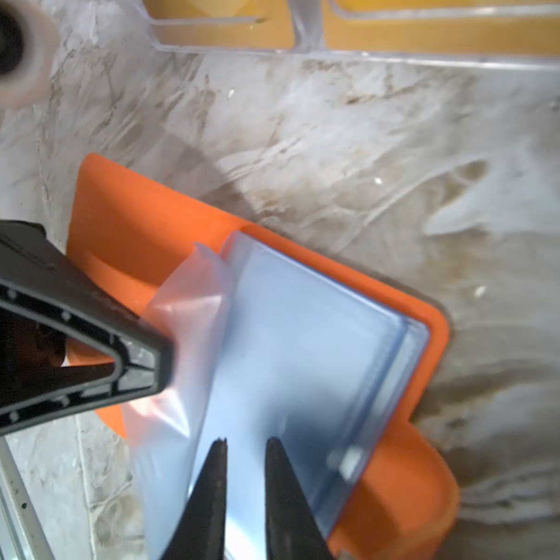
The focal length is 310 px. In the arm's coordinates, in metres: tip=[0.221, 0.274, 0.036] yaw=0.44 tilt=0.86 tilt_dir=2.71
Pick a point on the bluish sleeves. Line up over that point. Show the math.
Bluish sleeves: pixel (313, 349)
Where the gripper would land: (278, 438)
Offset right in the picture ≈ 0.018 m
Offset up in the picture ≈ 0.029 m
Picture right, in the arm's axes = (cos(yaw), sin(yaw)) = (cos(0.44), sin(0.44)) = (0.905, 0.426)
Picture up, in the arm's axes = (-sin(yaw), cos(yaw)) = (-0.426, 0.905)
Move = offset right × picture right + offset up × picture up = 0.018 × (0.905, 0.426) + 0.029 × (-0.426, 0.905) = (0.004, 0.034) m
Goal = tip + move = (0.221, 0.274) + (0.004, 0.034) = (0.225, 0.308) m
Length of the move = √(0.004² + 0.034²) = 0.034 m
Lined up before the move (within 0.02 m)? 0.034 ≥ 0.02, so no
